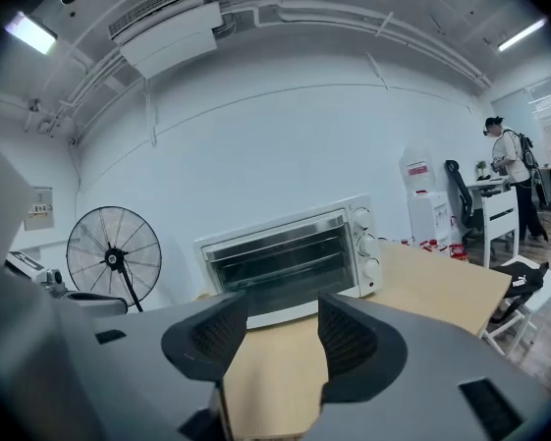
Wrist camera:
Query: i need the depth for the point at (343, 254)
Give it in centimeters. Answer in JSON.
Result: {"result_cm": 34.7}
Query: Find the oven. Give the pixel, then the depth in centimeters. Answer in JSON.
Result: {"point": [293, 257], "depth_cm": 35.2}
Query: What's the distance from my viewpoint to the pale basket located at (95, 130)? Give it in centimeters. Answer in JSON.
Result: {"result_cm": null}
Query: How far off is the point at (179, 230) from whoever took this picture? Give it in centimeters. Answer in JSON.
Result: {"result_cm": 123.0}
